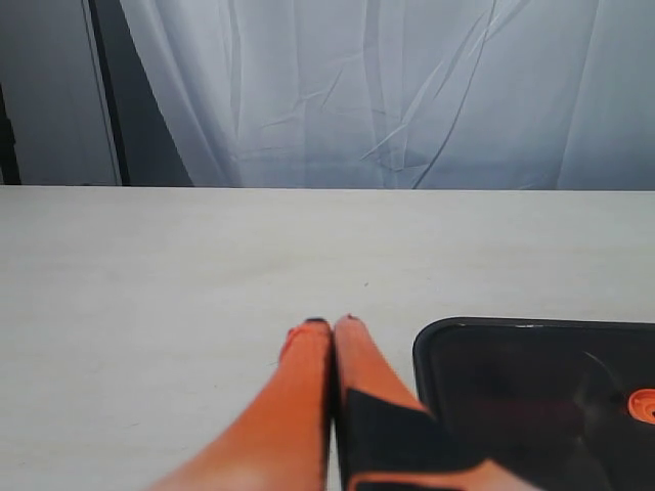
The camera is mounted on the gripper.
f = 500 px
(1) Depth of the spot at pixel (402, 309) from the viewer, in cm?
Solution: around 45.6 cm
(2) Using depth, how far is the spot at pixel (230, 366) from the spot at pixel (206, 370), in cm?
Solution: around 1.8 cm
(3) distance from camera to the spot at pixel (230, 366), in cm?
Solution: around 38.9 cm
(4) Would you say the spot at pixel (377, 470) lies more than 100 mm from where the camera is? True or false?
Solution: false
